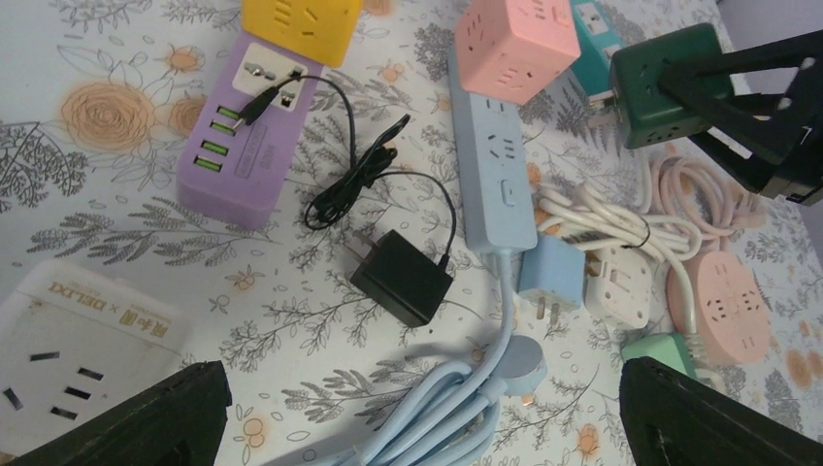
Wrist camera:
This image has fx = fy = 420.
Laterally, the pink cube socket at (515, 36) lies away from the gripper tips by 2 inches to the right.
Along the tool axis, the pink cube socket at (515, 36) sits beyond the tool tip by 8 inches.
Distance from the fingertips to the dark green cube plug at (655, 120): 10 inches.
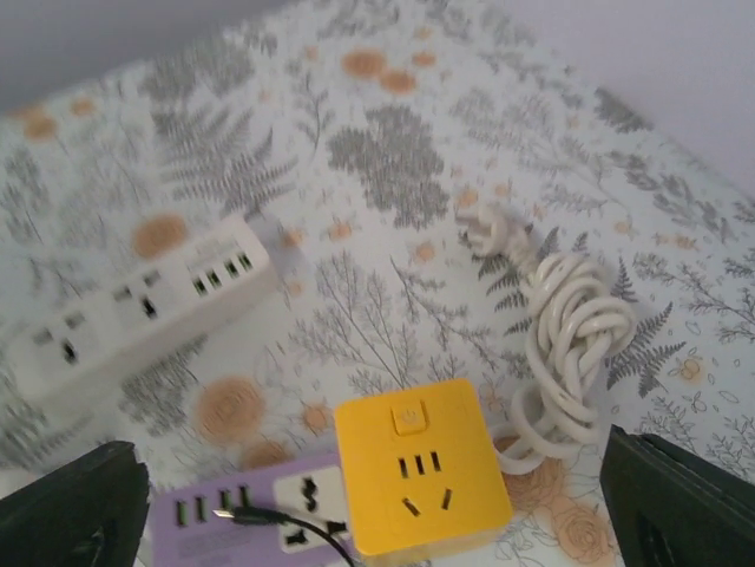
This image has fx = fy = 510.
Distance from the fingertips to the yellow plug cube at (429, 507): 4 inches.
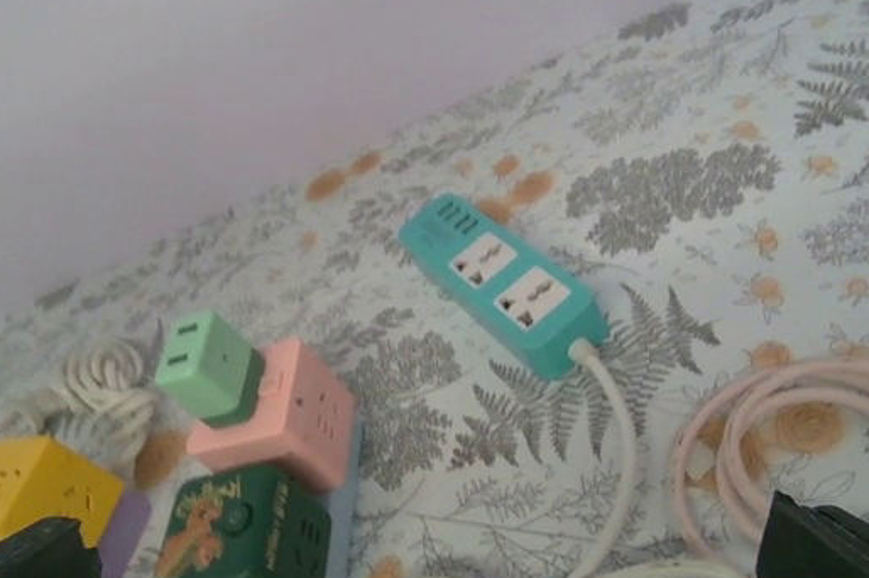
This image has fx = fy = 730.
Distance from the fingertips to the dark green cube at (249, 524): 9 inches.
